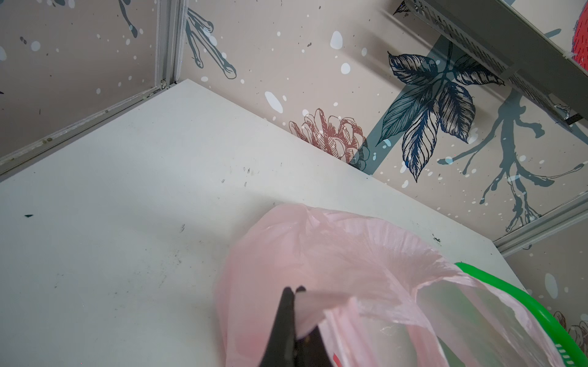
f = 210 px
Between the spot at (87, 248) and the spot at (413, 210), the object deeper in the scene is the spot at (413, 210).
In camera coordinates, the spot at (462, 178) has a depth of 64.4 cm.
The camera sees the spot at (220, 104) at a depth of 52.7 cm.
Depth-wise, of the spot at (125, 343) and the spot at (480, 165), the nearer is the spot at (125, 343).
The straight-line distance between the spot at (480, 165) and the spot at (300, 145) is 54.1 cm.
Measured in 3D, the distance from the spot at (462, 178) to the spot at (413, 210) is 18.7 cm.
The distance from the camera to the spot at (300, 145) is 57.8 cm.
